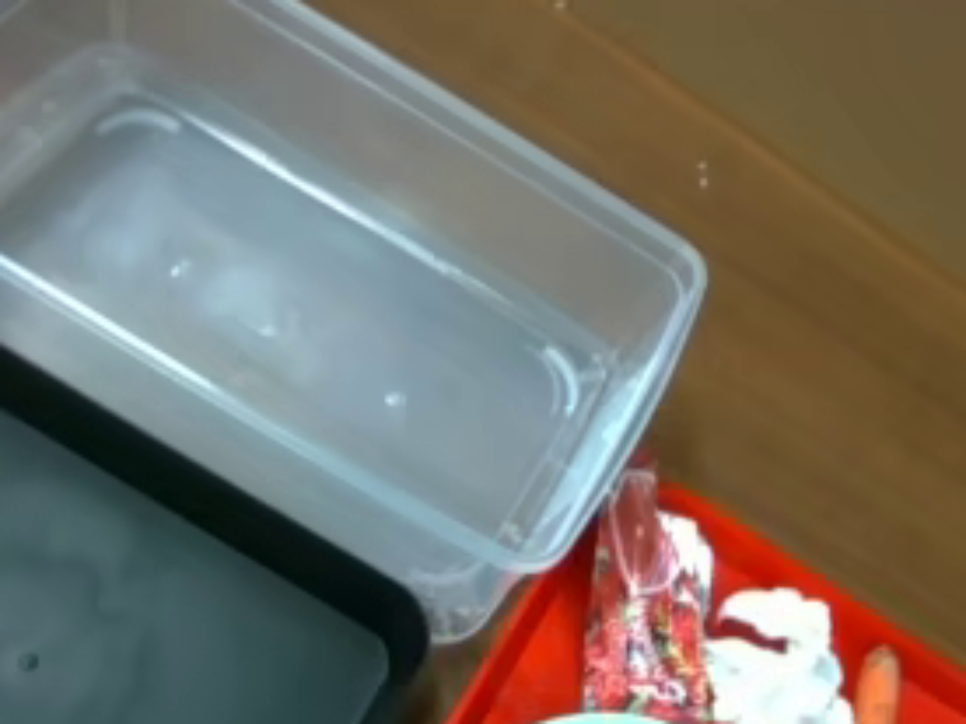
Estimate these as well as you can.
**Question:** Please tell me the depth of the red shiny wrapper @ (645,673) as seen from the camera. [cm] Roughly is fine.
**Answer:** around 51cm

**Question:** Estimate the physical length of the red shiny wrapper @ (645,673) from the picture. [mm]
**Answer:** around 113mm

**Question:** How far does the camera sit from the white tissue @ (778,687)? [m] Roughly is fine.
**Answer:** around 0.51m

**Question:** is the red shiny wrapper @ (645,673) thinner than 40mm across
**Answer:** no

